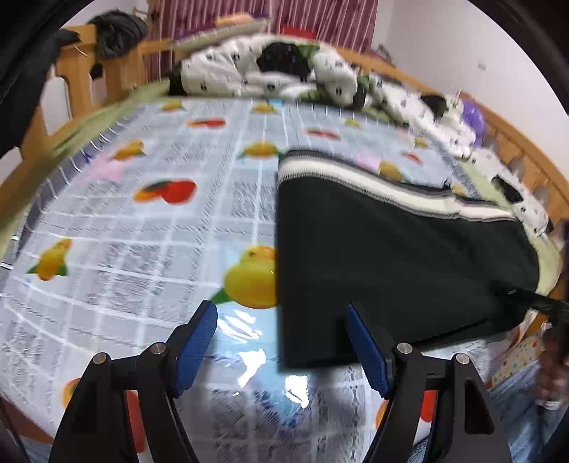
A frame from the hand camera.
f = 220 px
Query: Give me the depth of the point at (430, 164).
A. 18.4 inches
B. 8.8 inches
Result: A
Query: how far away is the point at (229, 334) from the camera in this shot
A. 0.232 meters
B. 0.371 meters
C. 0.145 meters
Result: C
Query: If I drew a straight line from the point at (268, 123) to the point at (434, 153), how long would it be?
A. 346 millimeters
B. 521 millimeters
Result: B
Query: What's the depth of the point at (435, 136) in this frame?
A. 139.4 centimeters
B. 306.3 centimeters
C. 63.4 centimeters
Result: C
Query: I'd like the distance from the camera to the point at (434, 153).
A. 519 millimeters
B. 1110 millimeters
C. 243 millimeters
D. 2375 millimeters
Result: A
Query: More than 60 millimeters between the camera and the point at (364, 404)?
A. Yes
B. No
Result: A
